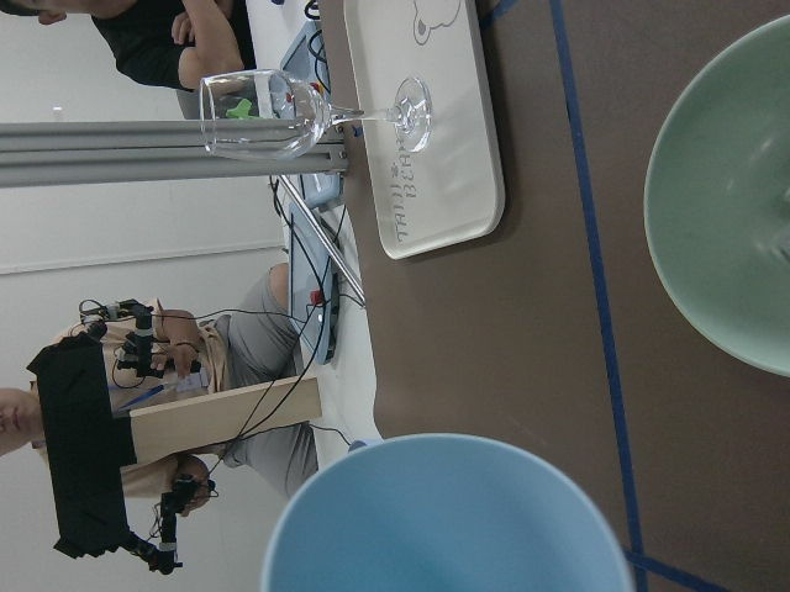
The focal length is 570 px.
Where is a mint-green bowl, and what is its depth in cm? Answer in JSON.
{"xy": [717, 188], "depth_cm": 26.7}
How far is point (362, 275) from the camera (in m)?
0.728
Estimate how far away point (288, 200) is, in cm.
121.5
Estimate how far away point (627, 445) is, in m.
0.378
